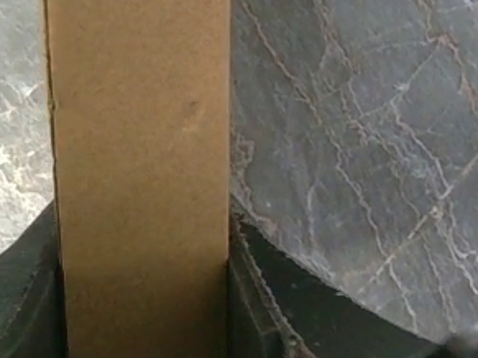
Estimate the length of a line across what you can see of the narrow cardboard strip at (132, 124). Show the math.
Physical size ≈ 2.4 cm
Edge pixels: (53, 124), (227, 124)
Size in pixels = 227 - 53 = 174 px
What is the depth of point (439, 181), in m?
0.192
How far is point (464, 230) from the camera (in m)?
0.194
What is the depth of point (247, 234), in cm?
11.5
